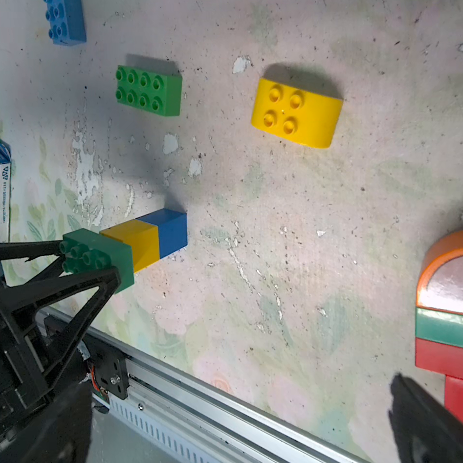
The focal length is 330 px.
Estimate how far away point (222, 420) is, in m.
0.37
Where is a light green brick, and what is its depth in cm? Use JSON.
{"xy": [148, 89], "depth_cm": 29.2}
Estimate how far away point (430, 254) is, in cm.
19.4
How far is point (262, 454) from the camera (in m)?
0.34
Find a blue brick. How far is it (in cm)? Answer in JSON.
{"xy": [61, 3], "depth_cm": 33.9}
